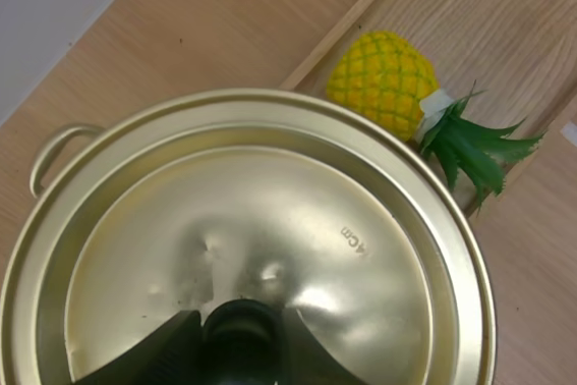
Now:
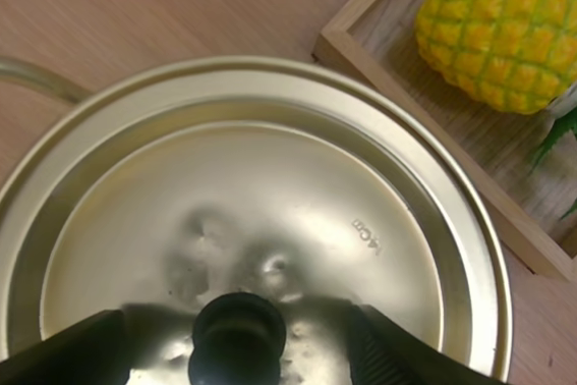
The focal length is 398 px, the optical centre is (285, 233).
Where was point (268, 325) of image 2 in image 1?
on the gripper
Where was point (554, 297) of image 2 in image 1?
hidden
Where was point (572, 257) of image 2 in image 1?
hidden
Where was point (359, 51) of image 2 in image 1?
hidden
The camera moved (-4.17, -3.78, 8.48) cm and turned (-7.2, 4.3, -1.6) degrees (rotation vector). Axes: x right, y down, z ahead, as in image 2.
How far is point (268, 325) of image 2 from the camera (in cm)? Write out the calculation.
In image 1: it moves with the camera, so can't triangulate
Depth by eye ≈ 12.3 cm
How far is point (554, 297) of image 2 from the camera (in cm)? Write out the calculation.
In image 1: hidden, so can't triangulate
Depth by eye ≈ 20.6 cm
